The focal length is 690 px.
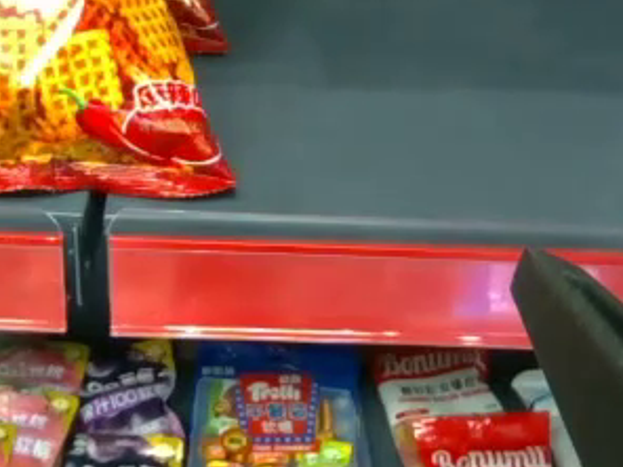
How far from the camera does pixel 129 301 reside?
26.0cm

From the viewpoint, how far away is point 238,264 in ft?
0.857

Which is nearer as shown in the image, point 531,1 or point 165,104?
point 165,104

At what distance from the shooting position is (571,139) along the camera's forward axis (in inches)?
13.44

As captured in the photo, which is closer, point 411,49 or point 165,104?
point 165,104

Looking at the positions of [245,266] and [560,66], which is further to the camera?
[560,66]

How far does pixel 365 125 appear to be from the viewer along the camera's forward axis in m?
0.334

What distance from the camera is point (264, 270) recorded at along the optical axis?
0.862ft

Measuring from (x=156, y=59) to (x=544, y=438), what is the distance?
0.528 metres

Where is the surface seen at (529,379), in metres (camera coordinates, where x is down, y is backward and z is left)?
(0.146, -0.715, -0.211)

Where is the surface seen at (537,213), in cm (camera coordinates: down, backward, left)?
(-0.7, -29.1, -8.7)

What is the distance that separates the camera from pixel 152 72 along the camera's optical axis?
261mm

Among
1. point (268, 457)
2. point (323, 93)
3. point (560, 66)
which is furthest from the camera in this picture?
point (268, 457)

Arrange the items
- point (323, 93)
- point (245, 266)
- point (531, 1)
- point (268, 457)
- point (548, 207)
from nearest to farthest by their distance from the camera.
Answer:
point (245, 266)
point (548, 207)
point (323, 93)
point (531, 1)
point (268, 457)

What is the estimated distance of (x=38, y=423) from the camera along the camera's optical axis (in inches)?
23.12

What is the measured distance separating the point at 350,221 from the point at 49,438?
0.437 metres

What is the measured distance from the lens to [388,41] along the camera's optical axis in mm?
406

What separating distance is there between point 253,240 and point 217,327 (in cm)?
3.6

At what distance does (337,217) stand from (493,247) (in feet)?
0.196

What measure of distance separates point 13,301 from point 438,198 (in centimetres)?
17.3

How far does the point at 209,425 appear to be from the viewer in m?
0.606

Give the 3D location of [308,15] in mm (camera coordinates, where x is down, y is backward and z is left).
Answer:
(-125, -424, 3)

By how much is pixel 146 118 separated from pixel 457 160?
0.137 m
